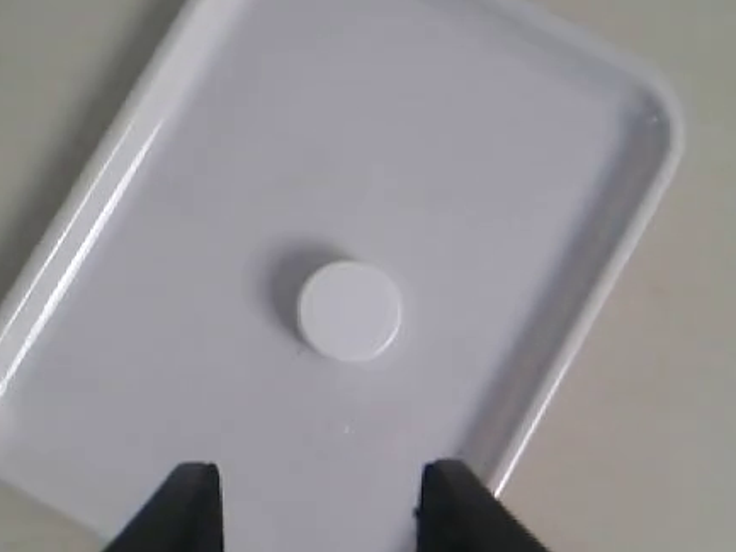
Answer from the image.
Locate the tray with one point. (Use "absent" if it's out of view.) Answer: (x=452, y=121)
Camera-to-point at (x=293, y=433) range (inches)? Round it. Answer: Roughly 13 inches.
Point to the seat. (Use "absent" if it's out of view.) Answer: absent
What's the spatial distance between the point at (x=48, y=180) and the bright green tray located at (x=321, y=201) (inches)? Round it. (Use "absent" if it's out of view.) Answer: absent
